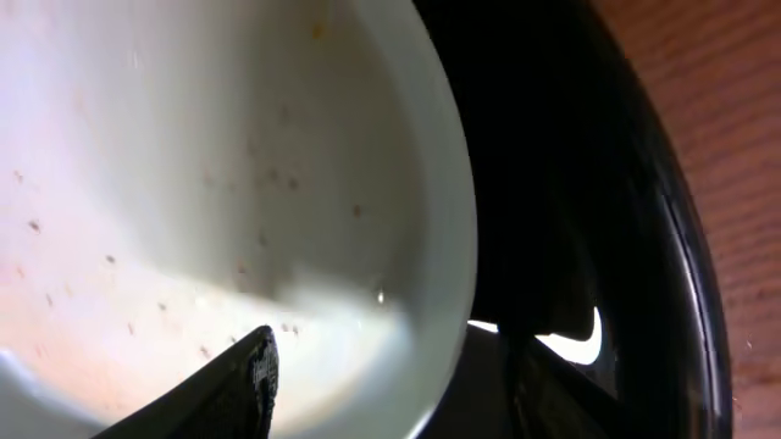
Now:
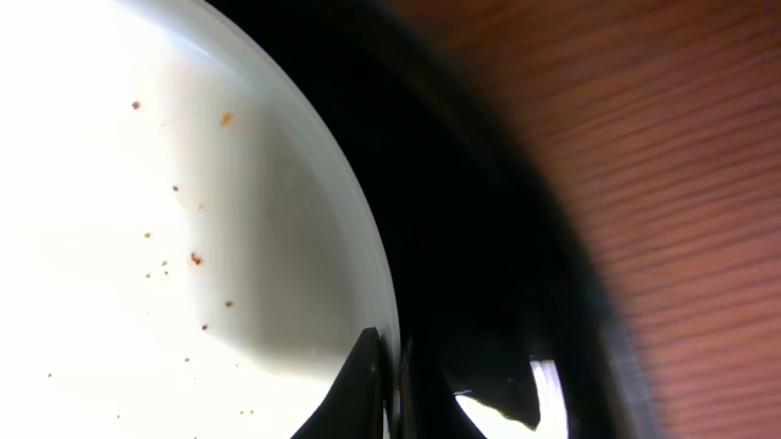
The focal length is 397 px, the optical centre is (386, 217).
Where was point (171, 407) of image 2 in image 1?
[201, 302]
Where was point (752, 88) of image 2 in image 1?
out of view
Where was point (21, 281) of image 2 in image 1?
[48, 203]
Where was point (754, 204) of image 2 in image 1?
out of view
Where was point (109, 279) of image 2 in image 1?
[120, 188]
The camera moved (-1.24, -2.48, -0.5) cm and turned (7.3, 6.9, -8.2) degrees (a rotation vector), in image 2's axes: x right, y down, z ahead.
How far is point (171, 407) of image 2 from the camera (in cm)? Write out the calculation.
Match in image 1: (201, 302)
Lens distortion: small
With the camera's turn undone = (201, 302) rotated by (-7.3, -6.9, 8.2) degrees = (116, 330)
Shift in y = 330 − 407 = -77 px
Pixels from centre = 330 − 217 = 113 px
Depth = (focal length × move down − pixels from centre × move ahead) ÷ shift = (397 × (-2.48) − 113 × (-0.5)) ÷ (-77) = (-984.56 − (-56.5)) ÷ (-77) = -928.06 ÷ (-77) = 12.1 cm
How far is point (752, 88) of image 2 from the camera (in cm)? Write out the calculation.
Match in image 1: out of view, so can't triangulate
Depth ≈ 9.5 cm
